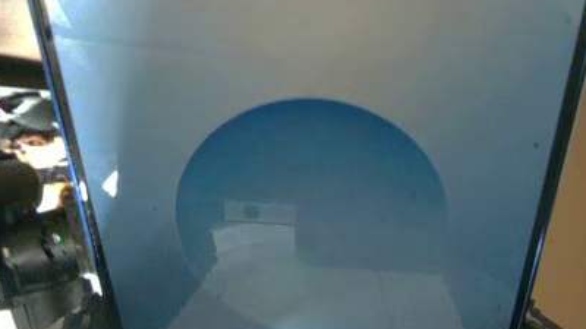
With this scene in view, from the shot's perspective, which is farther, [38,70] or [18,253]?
[38,70]

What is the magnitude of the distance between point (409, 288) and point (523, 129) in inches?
1.33

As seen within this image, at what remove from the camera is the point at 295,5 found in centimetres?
6.6

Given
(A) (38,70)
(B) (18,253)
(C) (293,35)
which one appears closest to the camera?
(C) (293,35)

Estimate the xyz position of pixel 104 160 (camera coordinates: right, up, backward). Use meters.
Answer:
(-0.030, 0.001, -0.078)

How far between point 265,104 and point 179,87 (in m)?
0.013

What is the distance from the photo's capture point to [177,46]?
0.229 ft

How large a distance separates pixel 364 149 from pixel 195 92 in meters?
0.027

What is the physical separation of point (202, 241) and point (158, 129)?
21 mm

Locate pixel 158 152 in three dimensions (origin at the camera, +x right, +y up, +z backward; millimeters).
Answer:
(-21, 2, -76)

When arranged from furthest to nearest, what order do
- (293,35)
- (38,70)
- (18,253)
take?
(38,70)
(18,253)
(293,35)

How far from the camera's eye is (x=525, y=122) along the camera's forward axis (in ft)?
0.226

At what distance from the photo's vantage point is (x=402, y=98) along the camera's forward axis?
0.070 metres

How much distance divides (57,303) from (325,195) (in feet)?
1.435

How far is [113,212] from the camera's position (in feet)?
0.267

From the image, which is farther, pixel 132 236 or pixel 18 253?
pixel 18 253

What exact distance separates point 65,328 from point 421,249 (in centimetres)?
6.0

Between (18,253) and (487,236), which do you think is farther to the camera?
(18,253)

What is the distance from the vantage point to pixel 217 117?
7.3 centimetres

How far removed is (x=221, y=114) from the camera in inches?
2.88

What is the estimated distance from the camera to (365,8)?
0.065m

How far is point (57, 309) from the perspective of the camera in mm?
439

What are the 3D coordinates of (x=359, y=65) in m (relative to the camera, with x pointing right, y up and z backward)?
(0.010, 0.014, -0.068)
